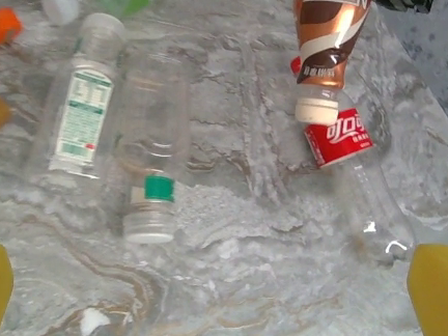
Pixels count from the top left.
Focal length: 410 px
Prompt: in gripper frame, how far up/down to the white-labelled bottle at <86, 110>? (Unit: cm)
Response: 5.8 centimetres down

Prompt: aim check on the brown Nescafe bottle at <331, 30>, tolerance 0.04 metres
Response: no

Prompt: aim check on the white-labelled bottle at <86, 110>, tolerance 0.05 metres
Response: no

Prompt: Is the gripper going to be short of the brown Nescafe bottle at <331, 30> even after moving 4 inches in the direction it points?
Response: yes

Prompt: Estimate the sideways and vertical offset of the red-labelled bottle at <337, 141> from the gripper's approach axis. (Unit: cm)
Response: 13.4 centimetres to the right, then 13.5 centimetres down

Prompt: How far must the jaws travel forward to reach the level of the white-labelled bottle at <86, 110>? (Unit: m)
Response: 0.210 metres

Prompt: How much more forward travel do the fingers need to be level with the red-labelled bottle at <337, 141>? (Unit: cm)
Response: 30.0 centimetres

